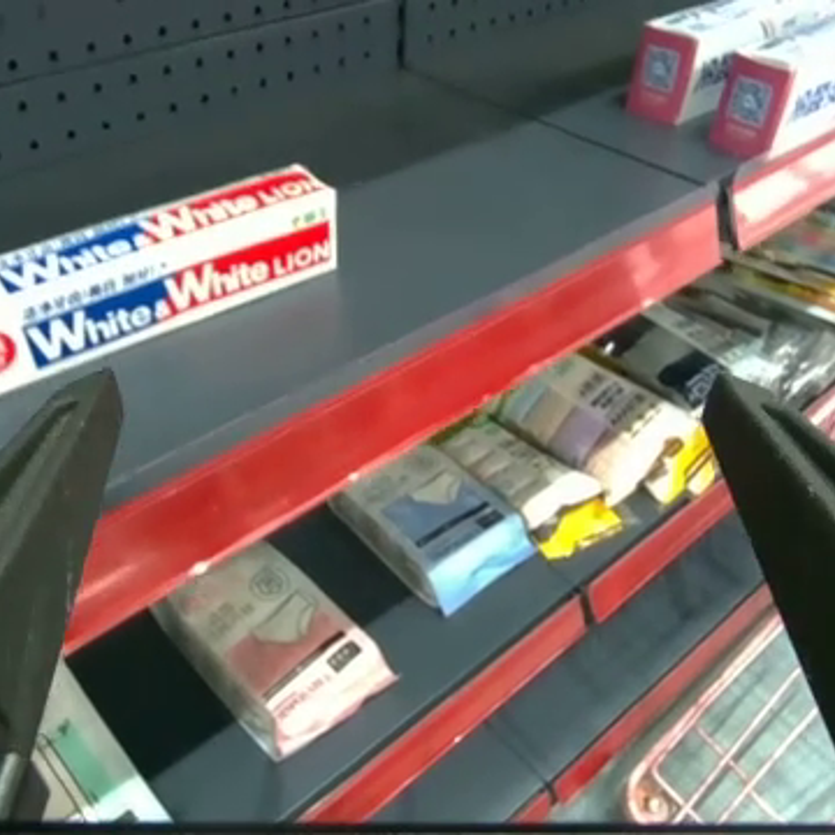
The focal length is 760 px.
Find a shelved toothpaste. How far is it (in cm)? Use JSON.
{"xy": [96, 293], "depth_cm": 29.8}
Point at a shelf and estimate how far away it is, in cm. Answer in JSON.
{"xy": [502, 209], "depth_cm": 40.5}
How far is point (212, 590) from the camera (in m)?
0.663
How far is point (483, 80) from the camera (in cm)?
56.7
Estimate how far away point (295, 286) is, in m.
0.350
